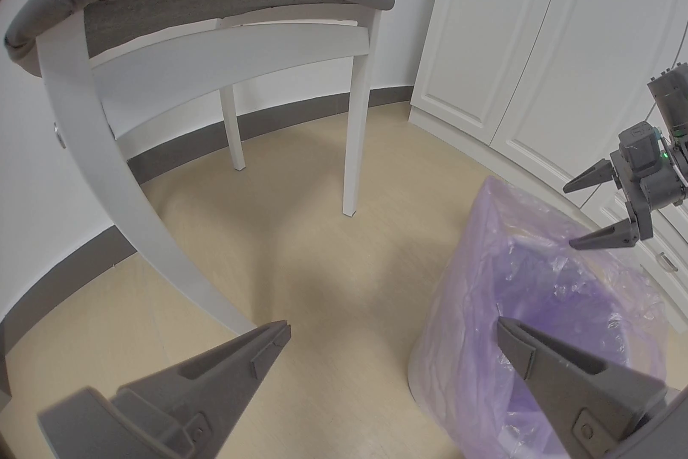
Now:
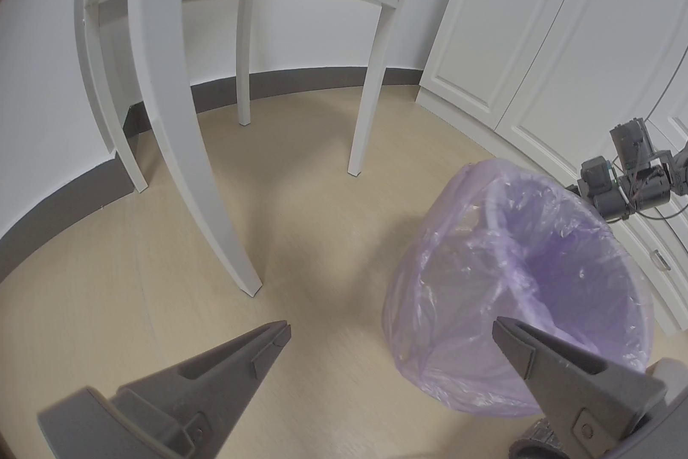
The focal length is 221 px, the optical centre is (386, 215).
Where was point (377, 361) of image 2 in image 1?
[380, 401]
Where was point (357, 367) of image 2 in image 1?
[362, 407]
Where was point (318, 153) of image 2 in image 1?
[313, 195]
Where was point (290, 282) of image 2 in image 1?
[295, 333]
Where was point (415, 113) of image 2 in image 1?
[409, 133]
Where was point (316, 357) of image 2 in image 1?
[324, 400]
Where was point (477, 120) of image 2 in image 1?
[471, 136]
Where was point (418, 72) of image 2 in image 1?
[409, 88]
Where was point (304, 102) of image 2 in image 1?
[296, 136]
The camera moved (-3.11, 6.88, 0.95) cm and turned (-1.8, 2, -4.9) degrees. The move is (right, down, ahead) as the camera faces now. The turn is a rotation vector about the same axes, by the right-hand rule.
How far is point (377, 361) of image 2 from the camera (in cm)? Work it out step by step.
Match in image 1: (380, 401)
Lens distortion: too large to triangulate
Depth by eye: about 27.6 cm
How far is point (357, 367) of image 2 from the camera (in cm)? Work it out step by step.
Match in image 1: (362, 407)
Lens distortion: too large to triangulate
Depth by eye: about 26.4 cm
